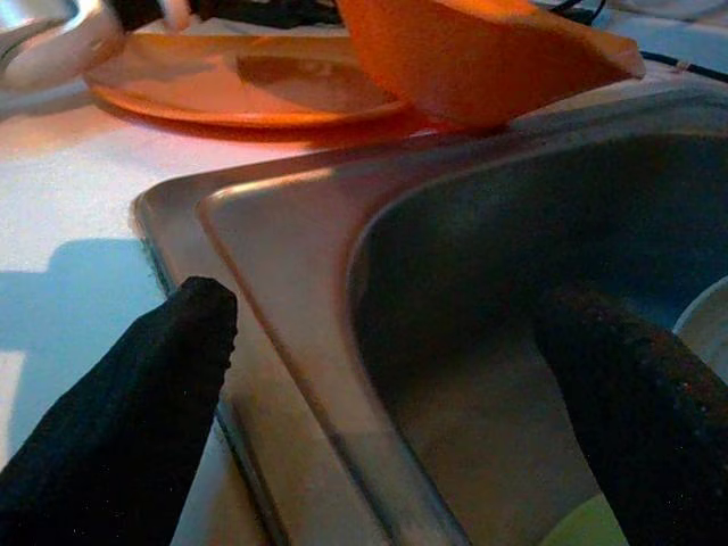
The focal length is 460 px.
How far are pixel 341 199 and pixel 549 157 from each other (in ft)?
0.486

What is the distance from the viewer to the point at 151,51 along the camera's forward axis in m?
0.329

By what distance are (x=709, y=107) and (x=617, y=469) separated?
1.230ft

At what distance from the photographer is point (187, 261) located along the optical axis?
0.151 m

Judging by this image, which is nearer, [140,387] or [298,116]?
[140,387]

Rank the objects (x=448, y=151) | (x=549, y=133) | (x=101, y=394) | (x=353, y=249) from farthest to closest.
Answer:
(x=549, y=133), (x=448, y=151), (x=353, y=249), (x=101, y=394)

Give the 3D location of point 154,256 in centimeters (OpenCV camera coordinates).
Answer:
(-7.0, -0.2, 15.6)

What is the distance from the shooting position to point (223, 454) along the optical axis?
4.10 inches

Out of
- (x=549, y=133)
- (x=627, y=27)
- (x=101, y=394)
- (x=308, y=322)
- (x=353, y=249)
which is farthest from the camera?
(x=627, y=27)

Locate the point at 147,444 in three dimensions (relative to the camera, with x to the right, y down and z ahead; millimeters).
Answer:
(-30, 26, 64)

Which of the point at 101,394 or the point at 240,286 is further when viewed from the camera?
the point at 240,286

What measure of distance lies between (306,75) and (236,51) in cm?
6.7

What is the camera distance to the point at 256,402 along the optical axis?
0.111m

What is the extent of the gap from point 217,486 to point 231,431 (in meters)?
0.012

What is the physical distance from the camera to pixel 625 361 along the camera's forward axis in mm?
72

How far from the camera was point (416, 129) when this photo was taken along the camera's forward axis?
267mm

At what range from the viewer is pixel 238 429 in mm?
106

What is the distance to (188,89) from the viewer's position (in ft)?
0.967

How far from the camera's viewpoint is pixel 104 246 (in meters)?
0.168

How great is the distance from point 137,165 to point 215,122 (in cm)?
4.7

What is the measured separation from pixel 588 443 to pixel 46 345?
13.9 centimetres

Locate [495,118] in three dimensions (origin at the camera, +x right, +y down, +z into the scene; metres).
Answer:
(0.075, -0.079, 0.254)
